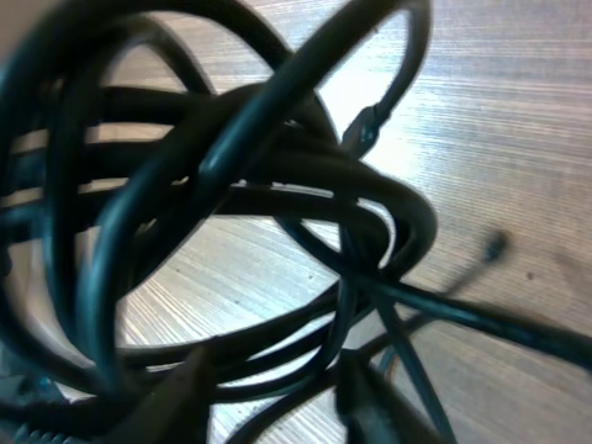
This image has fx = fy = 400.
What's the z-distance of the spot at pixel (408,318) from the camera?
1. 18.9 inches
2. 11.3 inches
2
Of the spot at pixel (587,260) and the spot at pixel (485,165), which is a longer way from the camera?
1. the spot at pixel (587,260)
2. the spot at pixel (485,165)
2
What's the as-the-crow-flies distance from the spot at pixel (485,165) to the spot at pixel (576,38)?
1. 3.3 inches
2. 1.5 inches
1
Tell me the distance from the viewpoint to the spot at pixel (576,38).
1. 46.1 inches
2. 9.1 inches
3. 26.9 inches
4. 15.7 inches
2
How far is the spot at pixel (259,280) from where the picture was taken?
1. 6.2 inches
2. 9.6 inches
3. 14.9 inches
3
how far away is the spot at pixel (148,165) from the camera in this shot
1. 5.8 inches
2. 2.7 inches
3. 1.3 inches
2
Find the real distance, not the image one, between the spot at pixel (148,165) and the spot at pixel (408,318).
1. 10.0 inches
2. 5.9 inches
1
